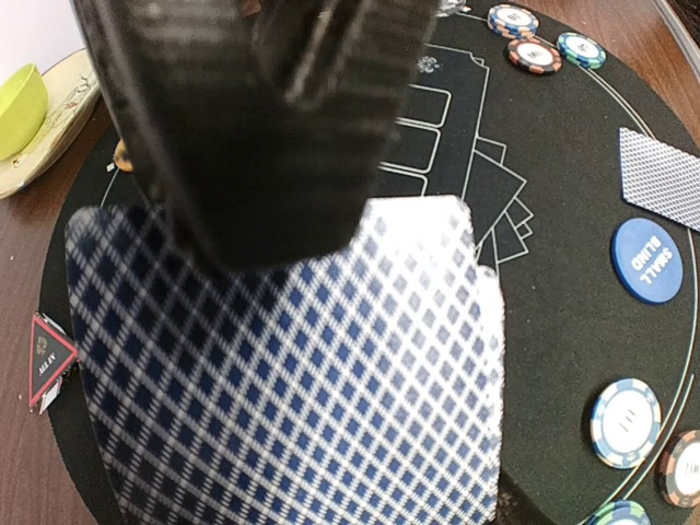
more distant: point <628, 499> or point <197, 33> - point <628, 499>
point <580, 61> distance from viewpoint - 0.210m
depth to point <524, 144> - 0.190m
real distance point <524, 144> to point <628, 499> - 0.196m
lens-to-point <527, 256> distance - 0.167m
point <510, 467> distance from viewpoint - 0.134m
point-to-point distance point <527, 256>–point <197, 33> - 0.173m
